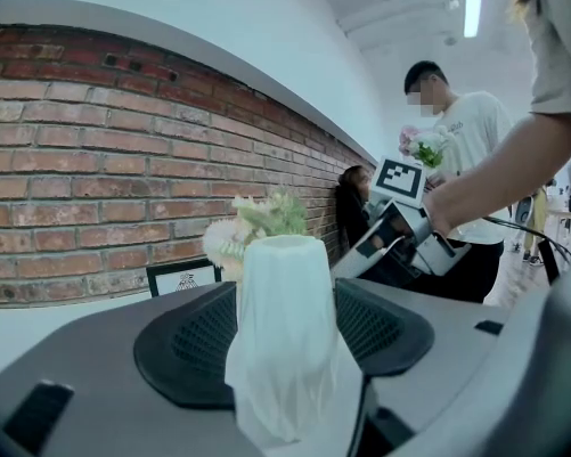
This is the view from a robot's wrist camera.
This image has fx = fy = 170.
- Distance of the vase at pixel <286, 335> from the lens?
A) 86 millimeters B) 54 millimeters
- A
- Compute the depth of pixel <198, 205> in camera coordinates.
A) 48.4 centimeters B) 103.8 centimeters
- A
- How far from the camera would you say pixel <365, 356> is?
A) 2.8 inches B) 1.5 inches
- A
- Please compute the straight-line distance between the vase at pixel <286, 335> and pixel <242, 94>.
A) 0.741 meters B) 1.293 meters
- A
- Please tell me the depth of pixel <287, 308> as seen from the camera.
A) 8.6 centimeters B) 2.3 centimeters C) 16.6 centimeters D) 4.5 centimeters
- A
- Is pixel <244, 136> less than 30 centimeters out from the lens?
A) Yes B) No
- B
